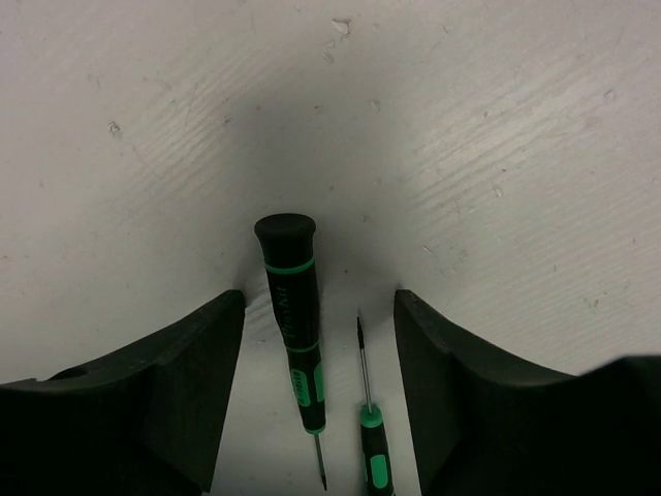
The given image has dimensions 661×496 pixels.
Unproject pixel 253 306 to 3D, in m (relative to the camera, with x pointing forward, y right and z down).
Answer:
(0.147, -0.029, 0.019)

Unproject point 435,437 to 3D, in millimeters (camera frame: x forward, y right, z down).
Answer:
(86, 22, 39)

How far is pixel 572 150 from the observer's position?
123 millimetres

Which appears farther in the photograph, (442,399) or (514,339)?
(514,339)

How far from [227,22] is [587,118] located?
0.349ft

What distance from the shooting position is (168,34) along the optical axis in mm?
107

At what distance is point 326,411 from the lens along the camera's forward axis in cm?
17.2

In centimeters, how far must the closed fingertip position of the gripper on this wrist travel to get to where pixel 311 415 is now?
4.9

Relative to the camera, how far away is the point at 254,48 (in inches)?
4.28

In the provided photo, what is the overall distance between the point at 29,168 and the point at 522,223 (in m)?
0.157

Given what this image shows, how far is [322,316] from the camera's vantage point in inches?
5.89

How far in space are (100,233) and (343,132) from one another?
0.282 ft

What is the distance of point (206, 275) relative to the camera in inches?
5.53

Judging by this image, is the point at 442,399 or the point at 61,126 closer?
the point at 442,399

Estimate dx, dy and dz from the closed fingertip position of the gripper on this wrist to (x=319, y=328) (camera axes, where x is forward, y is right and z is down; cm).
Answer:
(0.2, 0.1, 1.2)

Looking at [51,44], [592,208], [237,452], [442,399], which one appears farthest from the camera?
[237,452]

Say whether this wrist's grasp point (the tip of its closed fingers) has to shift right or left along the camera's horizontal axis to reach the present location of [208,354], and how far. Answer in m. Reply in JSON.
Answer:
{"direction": "left", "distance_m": 0.027}

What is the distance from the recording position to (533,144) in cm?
12.2

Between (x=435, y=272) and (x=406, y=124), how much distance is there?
0.052 meters

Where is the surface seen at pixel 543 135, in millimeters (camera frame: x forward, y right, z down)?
(121, 64, -36)

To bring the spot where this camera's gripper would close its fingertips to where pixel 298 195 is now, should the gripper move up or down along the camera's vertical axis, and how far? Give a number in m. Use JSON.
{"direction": "up", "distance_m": 0.035}

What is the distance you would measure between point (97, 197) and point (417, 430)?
0.388 ft

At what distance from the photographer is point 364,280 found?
0.143 m

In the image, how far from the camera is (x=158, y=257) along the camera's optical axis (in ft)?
0.449

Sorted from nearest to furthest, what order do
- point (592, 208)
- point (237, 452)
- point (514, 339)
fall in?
point (592, 208) < point (514, 339) < point (237, 452)

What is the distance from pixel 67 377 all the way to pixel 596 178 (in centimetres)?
14.9
